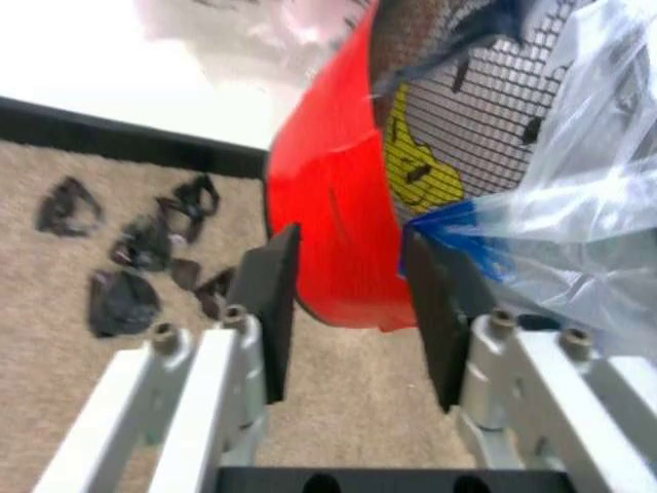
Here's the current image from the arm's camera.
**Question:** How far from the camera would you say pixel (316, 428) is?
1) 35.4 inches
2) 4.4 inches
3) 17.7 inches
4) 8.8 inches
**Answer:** 3

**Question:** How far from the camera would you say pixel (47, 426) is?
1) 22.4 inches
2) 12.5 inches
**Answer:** 2

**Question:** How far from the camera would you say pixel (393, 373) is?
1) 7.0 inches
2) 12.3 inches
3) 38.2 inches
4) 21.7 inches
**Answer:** 4

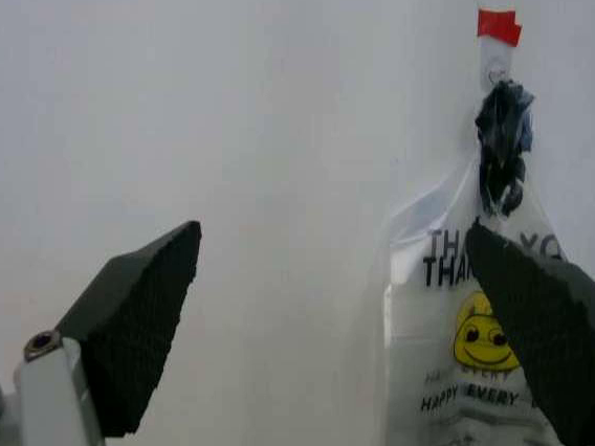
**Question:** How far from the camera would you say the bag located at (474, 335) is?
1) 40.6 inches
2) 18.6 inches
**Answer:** 2

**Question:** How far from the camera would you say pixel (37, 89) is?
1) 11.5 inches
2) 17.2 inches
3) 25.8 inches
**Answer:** 2

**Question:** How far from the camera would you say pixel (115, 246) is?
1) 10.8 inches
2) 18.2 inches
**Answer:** 2

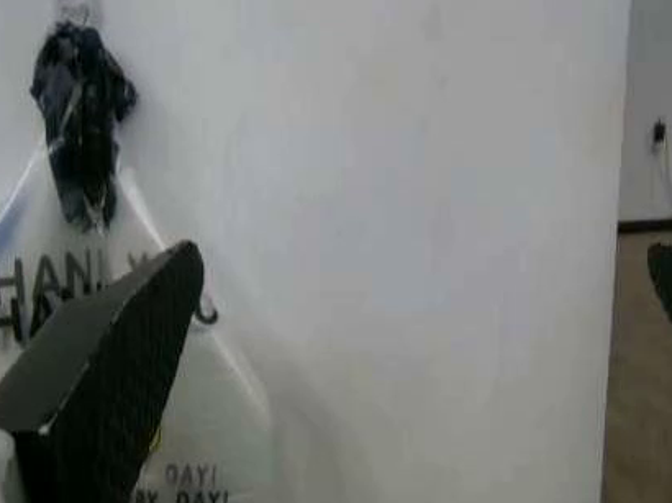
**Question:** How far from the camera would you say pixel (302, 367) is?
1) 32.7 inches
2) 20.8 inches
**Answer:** 2

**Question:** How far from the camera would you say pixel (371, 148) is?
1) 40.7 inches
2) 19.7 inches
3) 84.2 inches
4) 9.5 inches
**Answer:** 2

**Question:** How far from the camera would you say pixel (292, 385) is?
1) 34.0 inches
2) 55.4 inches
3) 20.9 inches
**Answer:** 3

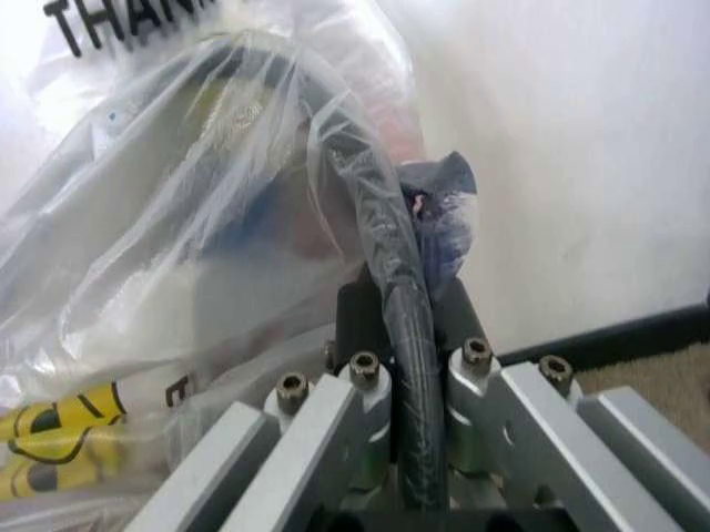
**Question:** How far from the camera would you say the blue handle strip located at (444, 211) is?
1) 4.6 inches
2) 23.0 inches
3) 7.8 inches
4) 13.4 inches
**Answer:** 1

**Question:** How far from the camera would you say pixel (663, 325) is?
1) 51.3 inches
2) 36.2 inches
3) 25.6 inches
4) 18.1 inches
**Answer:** 4

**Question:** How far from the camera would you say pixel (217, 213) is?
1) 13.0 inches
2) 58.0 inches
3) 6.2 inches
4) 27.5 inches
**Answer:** 3

